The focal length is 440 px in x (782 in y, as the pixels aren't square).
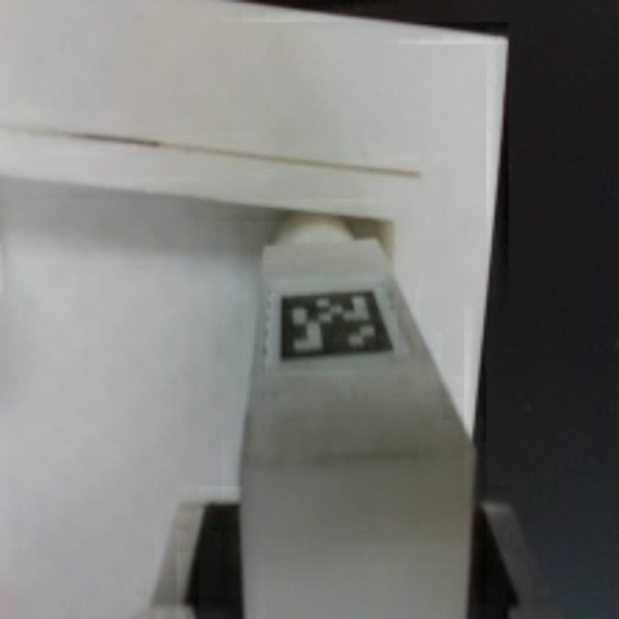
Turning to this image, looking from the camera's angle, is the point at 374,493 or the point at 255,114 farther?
the point at 255,114

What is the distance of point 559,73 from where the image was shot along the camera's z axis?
5.57 inches

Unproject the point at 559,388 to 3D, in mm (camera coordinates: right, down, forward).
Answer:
(89, 17, 159)

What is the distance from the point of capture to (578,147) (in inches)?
5.73

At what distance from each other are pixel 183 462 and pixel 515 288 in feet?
0.394

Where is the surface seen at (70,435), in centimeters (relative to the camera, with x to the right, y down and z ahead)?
(-8.2, 2.5, 14.8)

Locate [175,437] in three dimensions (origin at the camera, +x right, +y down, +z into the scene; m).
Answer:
(-0.048, 0.026, 0.151)

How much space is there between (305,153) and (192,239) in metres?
0.047

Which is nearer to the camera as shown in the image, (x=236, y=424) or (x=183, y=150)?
(x=183, y=150)

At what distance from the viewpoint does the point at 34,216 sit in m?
0.136

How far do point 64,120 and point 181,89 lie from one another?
0.029 m

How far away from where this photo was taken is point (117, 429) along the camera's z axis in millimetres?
149

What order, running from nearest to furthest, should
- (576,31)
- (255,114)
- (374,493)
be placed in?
(374,493) → (255,114) → (576,31)

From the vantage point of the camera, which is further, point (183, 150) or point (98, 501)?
point (98, 501)

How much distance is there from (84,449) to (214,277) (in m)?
0.056

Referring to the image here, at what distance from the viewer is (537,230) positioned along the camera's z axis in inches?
5.86

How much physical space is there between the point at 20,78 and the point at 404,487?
0.106 metres

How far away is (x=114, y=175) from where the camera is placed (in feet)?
0.364

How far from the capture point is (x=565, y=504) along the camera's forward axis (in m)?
0.166

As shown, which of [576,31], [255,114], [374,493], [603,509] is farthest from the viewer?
[603,509]

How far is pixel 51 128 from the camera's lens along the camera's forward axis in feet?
0.356

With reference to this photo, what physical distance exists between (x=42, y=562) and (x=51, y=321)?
0.051 metres

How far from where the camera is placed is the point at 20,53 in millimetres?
105
